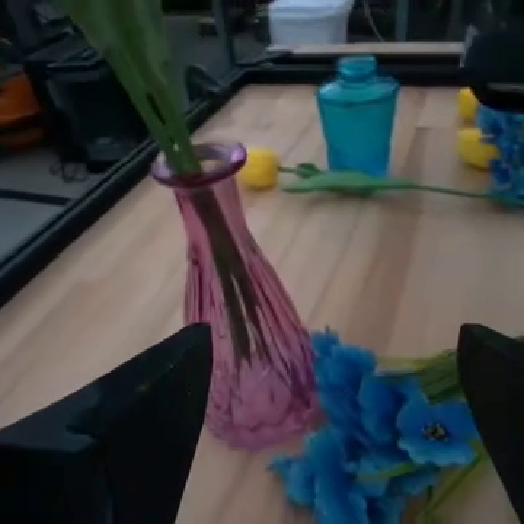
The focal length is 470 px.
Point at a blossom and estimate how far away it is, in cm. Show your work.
Pixel: (434, 424)
Edges: (432, 463), (440, 403)
Span in pixels = √((440 - 432)² + (463 - 403)²) = 61 px
Physical span ≈ 2.5 cm
Distance = focal length × physical span / span in pixels = 470 × 2.5 / 61 = 19.3 cm
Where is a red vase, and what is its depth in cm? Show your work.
Pixel: (262, 408)
Edges: (185, 305), (282, 285)
Span in pixels = √((282 - 185)² + (305 - 285)²) = 99 px
Physical span ≈ 4.3 cm
Distance = focal length × physical span / span in pixels = 470 × 4.3 / 99 = 20.4 cm
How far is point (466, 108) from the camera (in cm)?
48.9
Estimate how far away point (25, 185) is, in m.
2.271
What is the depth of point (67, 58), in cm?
205.2
